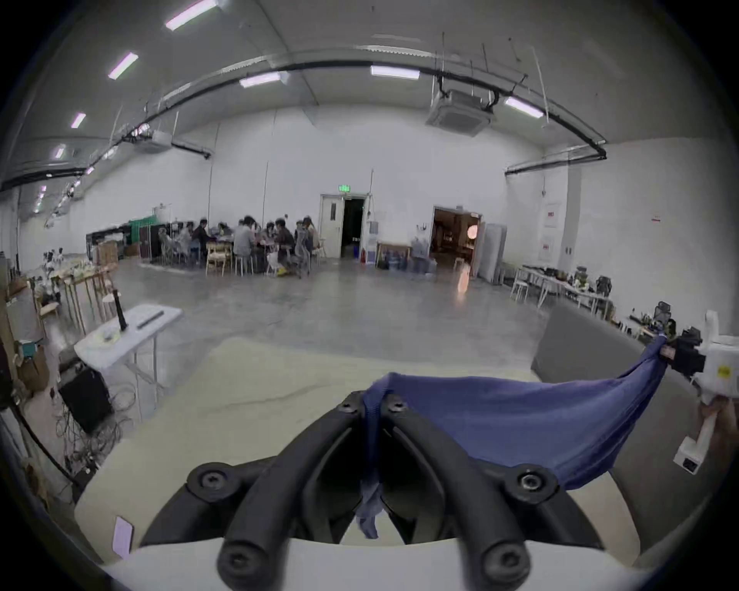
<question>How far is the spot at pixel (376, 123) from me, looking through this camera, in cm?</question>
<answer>536.1</answer>
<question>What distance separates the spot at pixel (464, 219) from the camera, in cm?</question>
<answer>670.9</answer>
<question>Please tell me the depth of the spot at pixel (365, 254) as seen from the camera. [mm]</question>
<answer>6581</answer>
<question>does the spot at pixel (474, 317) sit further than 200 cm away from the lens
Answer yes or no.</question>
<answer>yes</answer>
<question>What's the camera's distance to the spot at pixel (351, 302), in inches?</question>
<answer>138.3</answer>
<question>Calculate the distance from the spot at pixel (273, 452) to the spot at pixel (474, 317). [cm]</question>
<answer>355.1</answer>
